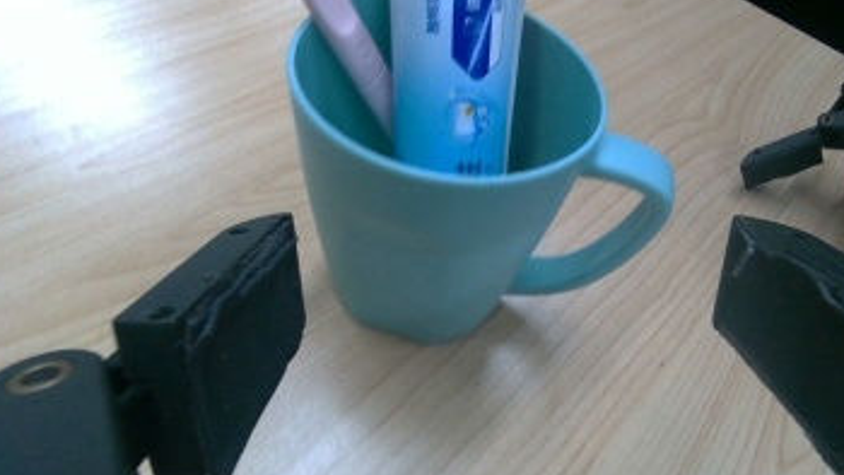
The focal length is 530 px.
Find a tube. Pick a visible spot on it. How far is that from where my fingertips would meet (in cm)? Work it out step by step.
Where the fingertips would meet: pixel (524, 260), depth ≈ 11.2 cm
Tube: pixel (461, 59), depth ≈ 13.9 cm
Forward = object depth - fingertip depth = 13.9 - 11.2 = 2.7 cm
Right of the fingertips ≈ -1.4 cm
Down from the fingertips ≈ -5.3 cm
Straight-line distance = sqrt(forward^2 + right^2 + down^2) = sqrt(2.7^2 + (-1.4)^2 + (-5.3)^2) = 6.1 cm
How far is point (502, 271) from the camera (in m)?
0.17
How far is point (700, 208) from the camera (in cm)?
28.0
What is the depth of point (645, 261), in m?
0.25
